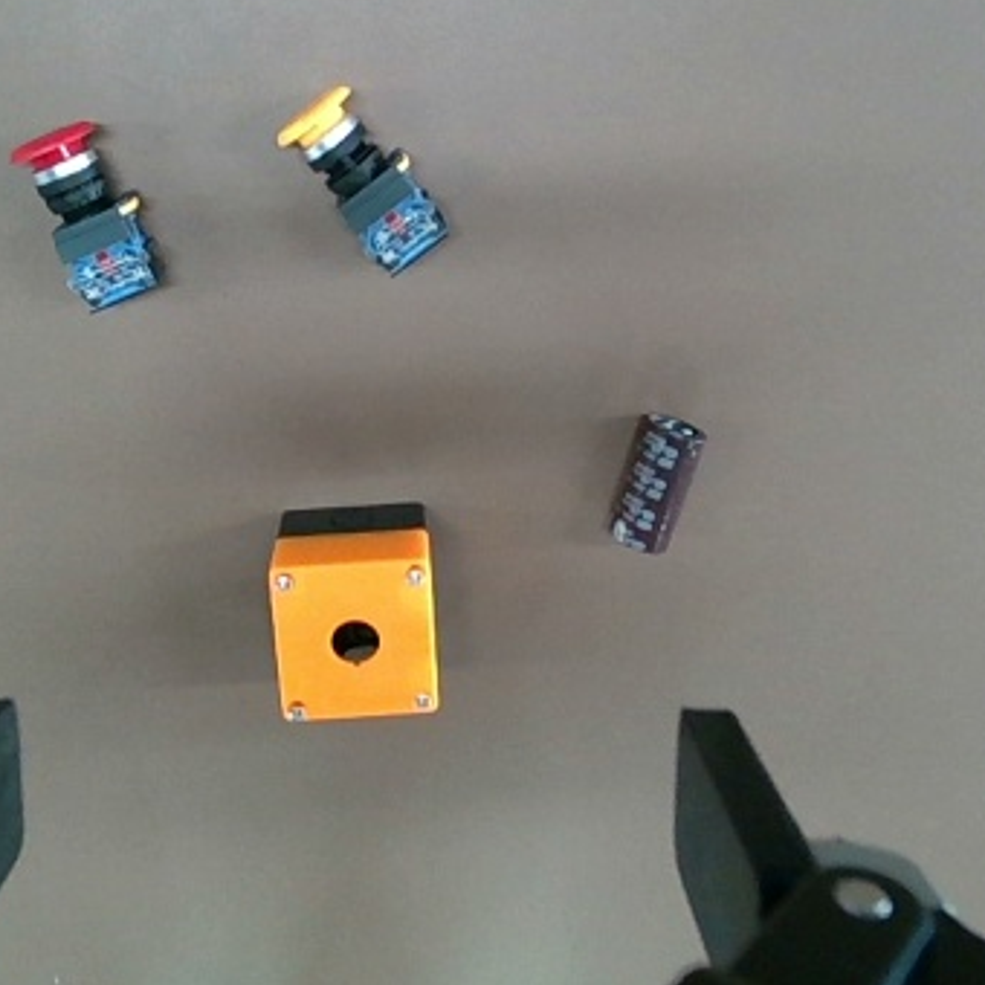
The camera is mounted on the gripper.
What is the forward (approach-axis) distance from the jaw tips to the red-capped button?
12.7 inches

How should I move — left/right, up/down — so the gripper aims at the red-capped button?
6.0 inches left, then 3.9 inches up

